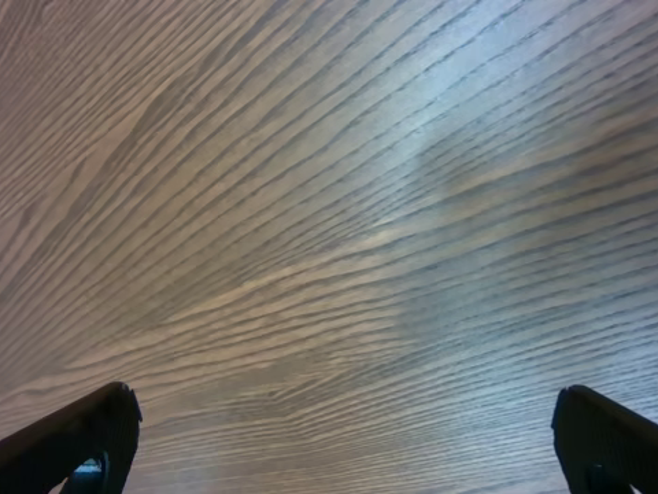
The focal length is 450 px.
how far away is the surface at (540, 261) from the camera in this shot
Give it in inches. No need to be exact. 8 inches
Work out which of the surface at (32, 169) and the surface at (302, 325) is closer to the camera. The surface at (302, 325)
How far off is the surface at (447, 131) from whoever took this picture? Give it in inches. No need to be exact. 8 inches
Find the distance between the surface at (169, 224) and the camera. Give it in inches. No need to be exact. 11 inches
distance from camera to the surface at (543, 453)? Give it in inches. No need to be exact. 9 inches
Checking: how far is the surface at (447, 131) from the surface at (169, 224)? Give it in inches. No need to be exact. 7 inches
